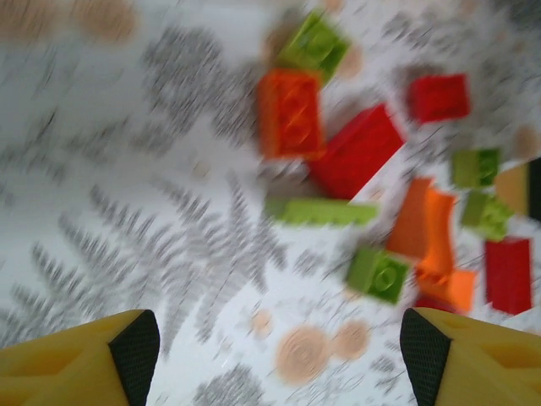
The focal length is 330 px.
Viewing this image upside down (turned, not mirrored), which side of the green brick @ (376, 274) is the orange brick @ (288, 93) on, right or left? right
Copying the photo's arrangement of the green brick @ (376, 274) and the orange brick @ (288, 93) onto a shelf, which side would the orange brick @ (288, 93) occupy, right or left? left
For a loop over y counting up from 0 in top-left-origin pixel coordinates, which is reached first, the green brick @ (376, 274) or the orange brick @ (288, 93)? the orange brick
